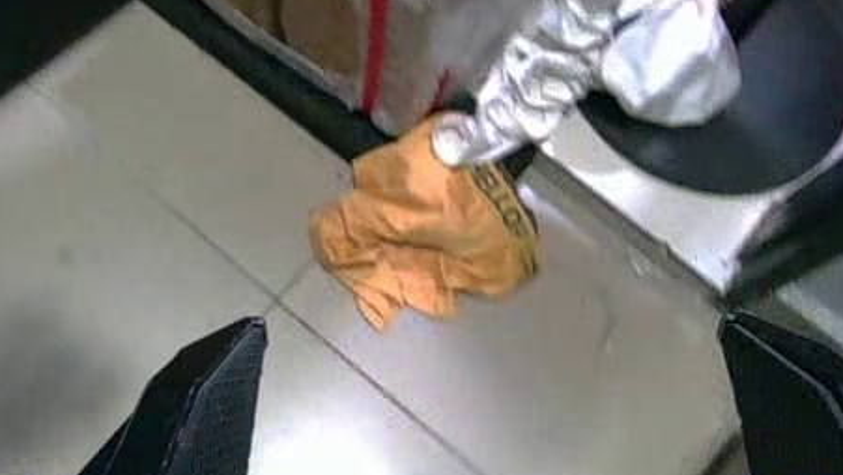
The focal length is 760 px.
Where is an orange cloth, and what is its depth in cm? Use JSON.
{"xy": [425, 240], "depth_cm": 73.4}
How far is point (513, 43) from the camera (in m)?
0.765
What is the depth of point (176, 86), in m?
0.805
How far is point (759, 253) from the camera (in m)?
0.730
